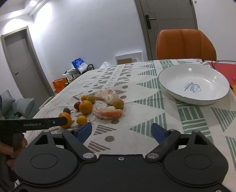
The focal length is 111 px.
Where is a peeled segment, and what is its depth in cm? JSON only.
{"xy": [109, 113], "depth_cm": 24.7}
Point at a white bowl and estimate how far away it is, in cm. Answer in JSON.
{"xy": [193, 82], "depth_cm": 27.7}
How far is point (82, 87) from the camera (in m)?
0.464
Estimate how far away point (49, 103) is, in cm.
41.0
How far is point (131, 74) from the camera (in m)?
0.430
